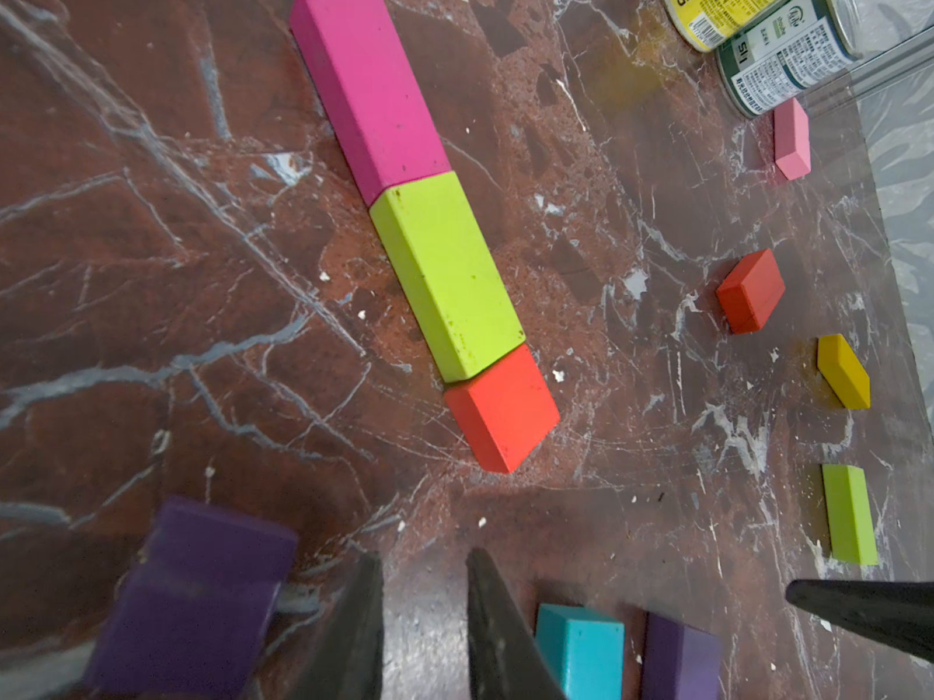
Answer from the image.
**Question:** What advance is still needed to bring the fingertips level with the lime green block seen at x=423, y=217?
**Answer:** 0.06m

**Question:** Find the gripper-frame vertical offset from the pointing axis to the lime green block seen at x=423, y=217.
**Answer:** 0.07m up

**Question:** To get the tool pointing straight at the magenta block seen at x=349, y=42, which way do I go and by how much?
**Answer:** 0.02m left, 0.11m up

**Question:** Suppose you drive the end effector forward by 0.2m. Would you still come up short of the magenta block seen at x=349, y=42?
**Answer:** No

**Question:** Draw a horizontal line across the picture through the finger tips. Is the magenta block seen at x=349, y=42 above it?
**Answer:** Yes

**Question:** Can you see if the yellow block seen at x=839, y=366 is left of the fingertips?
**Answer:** No

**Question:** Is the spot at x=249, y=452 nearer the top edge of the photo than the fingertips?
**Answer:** Yes

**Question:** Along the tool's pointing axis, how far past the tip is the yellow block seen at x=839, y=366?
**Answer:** 0.20m

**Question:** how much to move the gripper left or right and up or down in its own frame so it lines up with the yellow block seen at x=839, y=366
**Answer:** 0.32m right, 0.06m down

